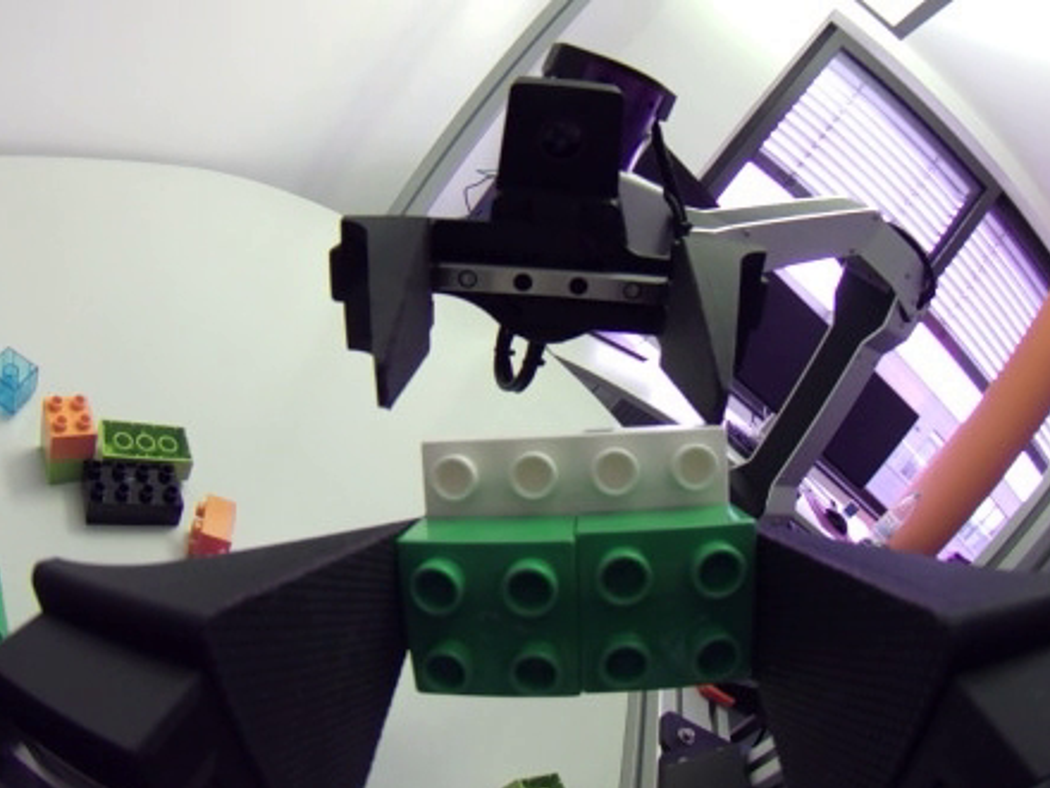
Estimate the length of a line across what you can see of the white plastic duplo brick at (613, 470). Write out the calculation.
Actual span ≈ 6.6 cm
Opposite edges: (422, 482), (727, 464)
Span in the image = √((727 - 422)² + (482 - 464)²) = 306 px
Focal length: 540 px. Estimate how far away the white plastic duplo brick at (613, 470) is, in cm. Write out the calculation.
Distance = focal length · actual span / span in the image = 540 · 6.6 / 306 = 11.6 cm
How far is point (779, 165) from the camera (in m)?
2.286
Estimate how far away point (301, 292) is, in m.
0.594
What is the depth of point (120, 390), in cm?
28.5
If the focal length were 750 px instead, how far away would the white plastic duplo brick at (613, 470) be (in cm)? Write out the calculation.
Distance = focal length · actual span / span in the image = 750 · 6.6 / 306 = 16.2 cm
